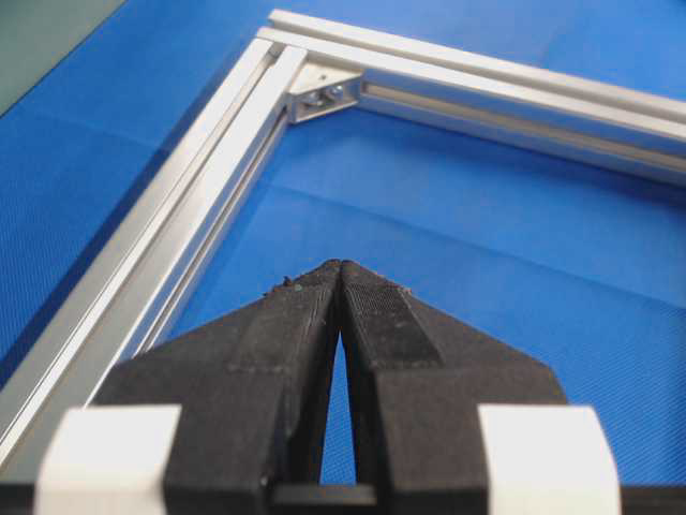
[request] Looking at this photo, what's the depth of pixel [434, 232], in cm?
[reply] about 31.4 centimetres
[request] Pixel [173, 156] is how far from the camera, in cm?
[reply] about 31.5 centimetres
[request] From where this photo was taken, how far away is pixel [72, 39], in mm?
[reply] about 402 millimetres
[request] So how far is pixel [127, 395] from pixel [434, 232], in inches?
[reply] about 9.9 inches
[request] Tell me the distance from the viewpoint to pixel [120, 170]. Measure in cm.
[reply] about 33.3 centimetres
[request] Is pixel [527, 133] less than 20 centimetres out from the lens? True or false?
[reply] false
